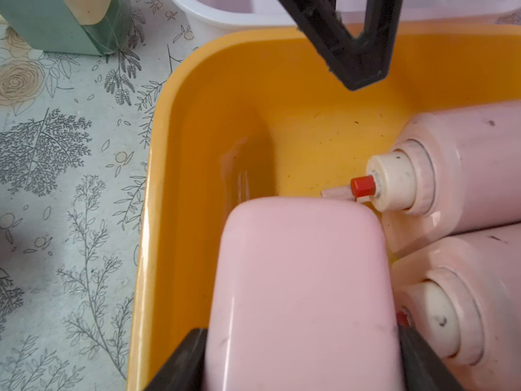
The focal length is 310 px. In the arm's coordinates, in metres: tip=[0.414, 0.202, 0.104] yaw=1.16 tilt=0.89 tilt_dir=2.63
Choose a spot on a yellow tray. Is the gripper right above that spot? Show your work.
Yellow tray: at (262, 128)
Going straight down, the gripper lands at: (297, 350)
Error right in the picture ≈ -0.015 m
Error up in the picture ≈ 0.120 m
Picture right, in the arm's axes = (cos(yaw), sin(yaw)) = (cos(1.16), sin(1.16)) = (0.399, 0.917)
Picture up, in the arm's axes = (-sin(yaw), cos(yaw)) = (-0.917, 0.399)
Move = error right × picture right + error up × picture up = -0.015 × (0.399, 0.917) + 0.120 × (-0.917, 0.399) = (-0.116, 0.034) m
Target = tip + move = (0.414, 0.202) + (-0.116, 0.034) = (0.298, 0.236) m
Distance to move = √((-0.116)² + 0.034²) = 0.121 m
Lined up (within 0.02 m)? 0.121 ≥ 0.02, so no
